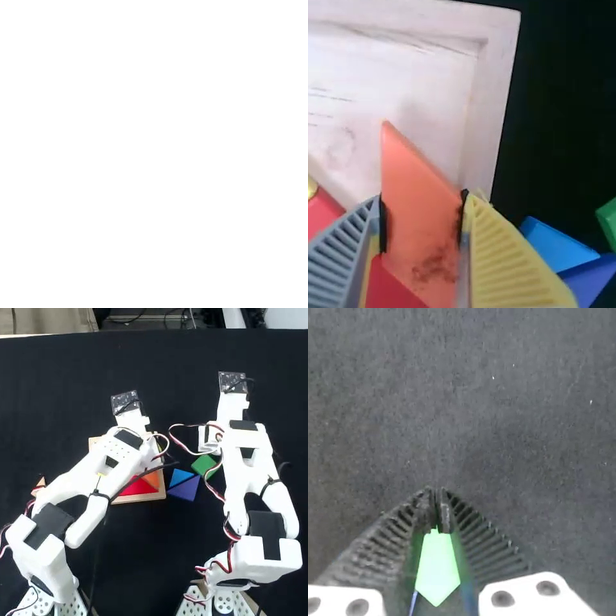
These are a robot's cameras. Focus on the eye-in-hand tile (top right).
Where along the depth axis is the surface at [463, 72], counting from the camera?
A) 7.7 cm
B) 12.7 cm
B) 12.7 cm

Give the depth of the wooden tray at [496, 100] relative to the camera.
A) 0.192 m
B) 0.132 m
B) 0.132 m

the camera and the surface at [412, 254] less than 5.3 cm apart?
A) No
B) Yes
A) No

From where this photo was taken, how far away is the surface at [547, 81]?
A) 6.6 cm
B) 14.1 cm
B) 14.1 cm

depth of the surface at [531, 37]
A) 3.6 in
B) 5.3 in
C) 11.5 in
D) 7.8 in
B) 5.3 in

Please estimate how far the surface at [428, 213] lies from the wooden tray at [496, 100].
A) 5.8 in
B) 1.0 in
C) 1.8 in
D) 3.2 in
C) 1.8 in

